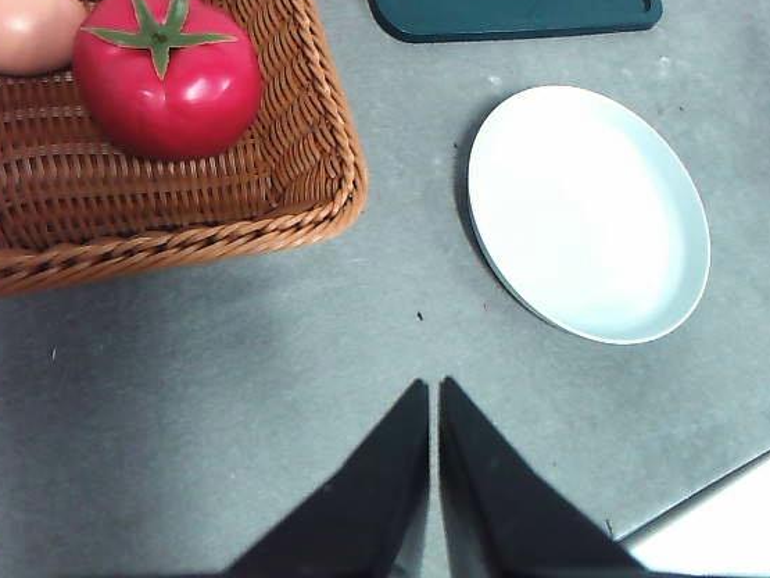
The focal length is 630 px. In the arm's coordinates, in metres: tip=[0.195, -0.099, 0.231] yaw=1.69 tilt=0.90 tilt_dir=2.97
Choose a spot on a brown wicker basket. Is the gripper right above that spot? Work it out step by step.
Brown wicker basket: pixel (307, 120)
Going straight down, the gripper lands at: (290, 508)
Error right in the image: about -0.017 m (measured in the arm's xy plane; from this camera angle, the point appears right of the landing spot)
Error up in the image: about 0.182 m
Image right, in the arm's axes = (cos(yaw), sin(yaw)) = (cos(1.69), sin(1.69)) = (-0.119, 0.993)
Image up, in the arm's axes = (-sin(yaw), cos(yaw)) = (-0.993, -0.119)
Move = error right * image right + error up * image up = -0.017 * (-0.119, 0.993) + 0.182 * (-0.993, -0.119) = (-0.179, -0.039) m
New position = tip + move = (0.195, -0.099) + (-0.179, -0.039) = (0.016, -0.138) m
Distance to move = sqrt((-0.179)^2 + (-0.039)^2) = 0.183 m
Lined up (within 0.02 m)? 0.183 >= 0.02, so no
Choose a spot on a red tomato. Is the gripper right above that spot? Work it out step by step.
Red tomato: pixel (168, 77)
Going straight down, the gripper lands at: (290, 508)
Error right in the image: about -0.082 m
Error up in the image: about 0.165 m
Image right, in the arm's axes = (cos(yaw), sin(yaw)) = (cos(1.69), sin(1.69)) = (-0.119, 0.993)
Image up, in the arm's axes = (-sin(yaw), cos(yaw)) = (-0.993, -0.119)
Move = error right * image right + error up * image up = -0.082 * (-0.119, 0.993) + 0.165 * (-0.993, -0.119) = (-0.154, -0.101) m
New position = tip + move = (0.195, -0.099) + (-0.154, -0.101) = (0.041, -0.200) m
Distance to move = sqrt((-0.154)^2 + (-0.101)^2) = 0.184 m
Lined up (within 0.02 m)? 0.184 >= 0.02, so no
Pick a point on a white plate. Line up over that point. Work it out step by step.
White plate: pixel (590, 216)
Going straight down, the gripper lands at: (290, 508)
Error right in the image: about 0.185 m
Error up in the image: about 0.191 m
Image right, in the arm's axes = (cos(yaw), sin(yaw)) = (cos(1.69), sin(1.69)) = (-0.119, 0.993)
Image up, in the arm's axes = (-sin(yaw), cos(yaw)) = (-0.993, -0.119)
Move = error right * image right + error up * image up = 0.185 * (-0.119, 0.993) + 0.191 * (-0.993, -0.119) = (-0.212, 0.161) m
New position = tip + move = (0.195, -0.099) + (-0.212, 0.161) = (-0.017, 0.062) m
Distance to move = sqrt((-0.212)^2 + 0.161^2) = 0.266 m
Lined up before the move (within 0.02 m)? 0.266 >= 0.02, so no
